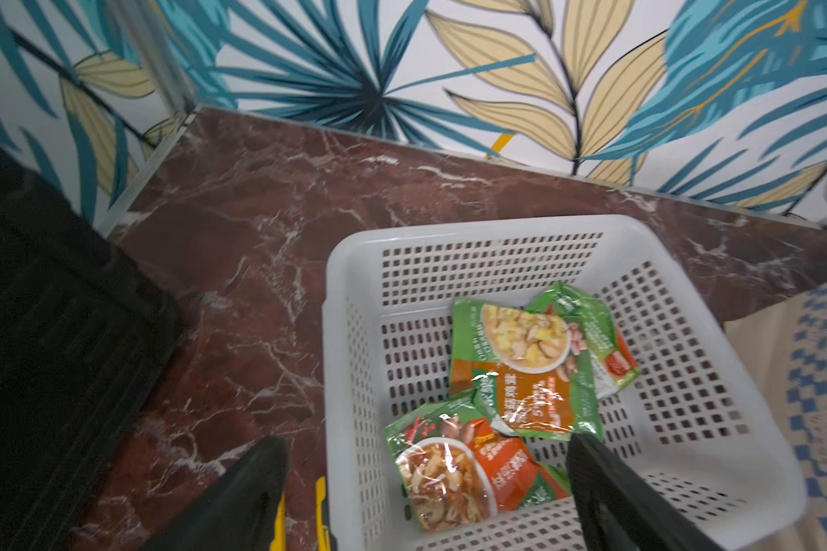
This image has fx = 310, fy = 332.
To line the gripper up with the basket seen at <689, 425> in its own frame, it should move 10.0 inches to the right and 6.8 inches down.
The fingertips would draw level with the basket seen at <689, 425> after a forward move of 5.7 inches.
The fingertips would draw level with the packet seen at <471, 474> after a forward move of 4.3 inches.
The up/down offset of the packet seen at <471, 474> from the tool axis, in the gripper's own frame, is 7.5 inches down.
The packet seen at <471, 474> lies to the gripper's right.
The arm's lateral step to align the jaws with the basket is 10.0 inches to the right.
